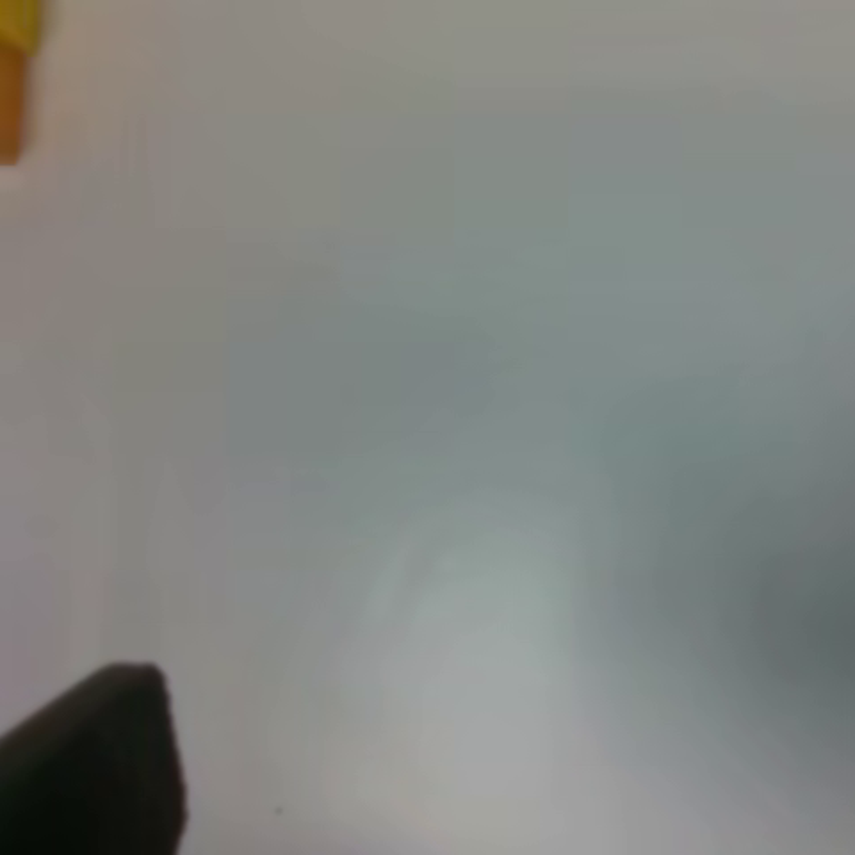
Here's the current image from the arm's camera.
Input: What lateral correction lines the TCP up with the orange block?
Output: 181 millimeters to the left to line up with the orange block.
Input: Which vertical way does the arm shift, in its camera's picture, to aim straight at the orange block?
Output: Nudge it up.
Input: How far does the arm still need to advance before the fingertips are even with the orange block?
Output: Something like 291 millimeters.
